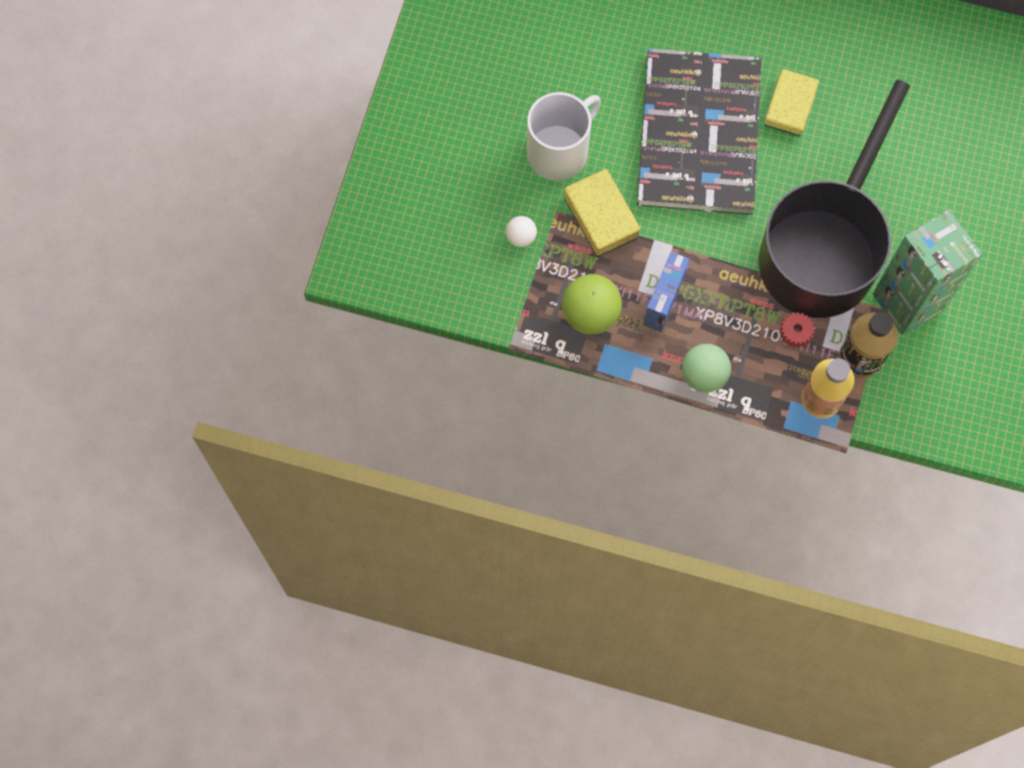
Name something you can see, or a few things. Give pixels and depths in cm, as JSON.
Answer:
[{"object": "sponge", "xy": [791, 103], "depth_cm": 251.1}, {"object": "pot", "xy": [830, 235], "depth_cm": 246.9}]

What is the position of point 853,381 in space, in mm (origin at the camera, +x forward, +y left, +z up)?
(2310, -453, 3)

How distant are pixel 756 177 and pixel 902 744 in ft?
3.005

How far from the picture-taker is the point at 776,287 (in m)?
2.406

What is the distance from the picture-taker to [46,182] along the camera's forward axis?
3.252 metres

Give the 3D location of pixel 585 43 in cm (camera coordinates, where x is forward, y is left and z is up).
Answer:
(256.8, -10.8, 50.3)

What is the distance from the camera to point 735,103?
2.516 m

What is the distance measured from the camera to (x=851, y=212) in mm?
2450

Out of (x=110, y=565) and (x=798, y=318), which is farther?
(x=110, y=565)

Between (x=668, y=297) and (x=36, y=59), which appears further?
(x=36, y=59)

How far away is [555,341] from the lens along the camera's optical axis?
95.33 inches

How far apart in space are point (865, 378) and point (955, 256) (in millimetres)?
244

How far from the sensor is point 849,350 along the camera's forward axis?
2.352 meters

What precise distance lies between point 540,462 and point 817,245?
2.642ft

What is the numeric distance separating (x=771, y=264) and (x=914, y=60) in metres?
0.437

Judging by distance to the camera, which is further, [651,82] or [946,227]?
[651,82]

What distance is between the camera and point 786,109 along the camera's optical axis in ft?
8.229

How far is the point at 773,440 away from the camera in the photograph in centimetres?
310.4
